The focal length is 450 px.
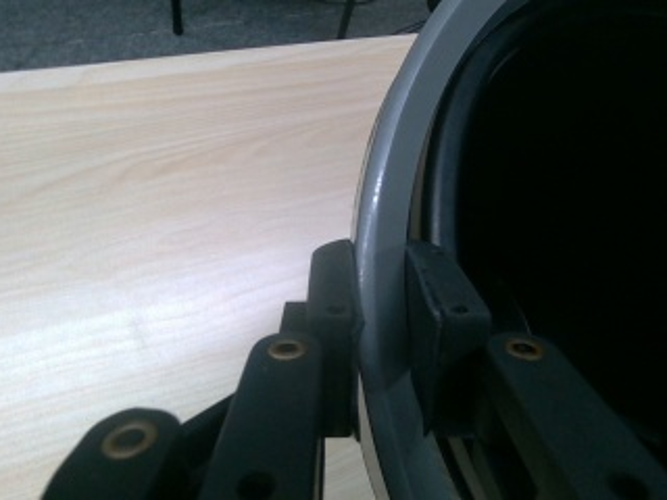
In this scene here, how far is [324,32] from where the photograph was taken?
4.175 ft

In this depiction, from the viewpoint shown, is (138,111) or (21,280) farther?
(138,111)

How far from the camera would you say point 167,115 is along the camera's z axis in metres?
0.39

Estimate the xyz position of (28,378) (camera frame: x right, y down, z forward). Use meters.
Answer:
(-0.214, 0.090, 0.313)

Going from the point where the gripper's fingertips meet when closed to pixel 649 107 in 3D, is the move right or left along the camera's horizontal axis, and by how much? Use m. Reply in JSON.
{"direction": "right", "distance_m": 0.123}

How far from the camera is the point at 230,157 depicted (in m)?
0.40

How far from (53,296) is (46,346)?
0.04 m

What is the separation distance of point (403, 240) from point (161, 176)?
0.33 meters

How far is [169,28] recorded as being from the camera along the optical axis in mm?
1160

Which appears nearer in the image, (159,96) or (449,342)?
(449,342)

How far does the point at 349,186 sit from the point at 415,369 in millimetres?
336

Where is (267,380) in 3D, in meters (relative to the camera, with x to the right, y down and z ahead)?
(-0.009, 0.019, 0.064)

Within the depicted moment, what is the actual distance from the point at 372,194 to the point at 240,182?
1.013 ft

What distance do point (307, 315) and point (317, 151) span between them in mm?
356

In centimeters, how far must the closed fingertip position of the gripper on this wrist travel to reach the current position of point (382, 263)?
1.6

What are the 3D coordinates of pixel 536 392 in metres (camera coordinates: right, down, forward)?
(0.028, 0.019, 0.061)

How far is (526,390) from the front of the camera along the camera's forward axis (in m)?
0.06

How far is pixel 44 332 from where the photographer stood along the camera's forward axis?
1.061ft

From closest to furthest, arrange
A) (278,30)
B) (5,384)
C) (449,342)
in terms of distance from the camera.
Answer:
(449,342)
(5,384)
(278,30)

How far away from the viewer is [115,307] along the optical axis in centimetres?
33.9

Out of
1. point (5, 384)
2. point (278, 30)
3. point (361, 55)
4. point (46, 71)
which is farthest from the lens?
point (278, 30)

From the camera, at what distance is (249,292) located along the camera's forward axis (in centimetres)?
36.5

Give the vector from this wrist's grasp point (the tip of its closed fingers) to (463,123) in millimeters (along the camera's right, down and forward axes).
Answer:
(27, -43, 17)

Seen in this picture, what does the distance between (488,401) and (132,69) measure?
427mm

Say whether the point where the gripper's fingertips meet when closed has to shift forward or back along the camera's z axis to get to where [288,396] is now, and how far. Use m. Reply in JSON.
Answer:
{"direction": "back", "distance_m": 0.051}

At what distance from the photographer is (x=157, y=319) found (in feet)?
1.13

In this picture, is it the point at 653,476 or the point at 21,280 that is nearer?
the point at 653,476
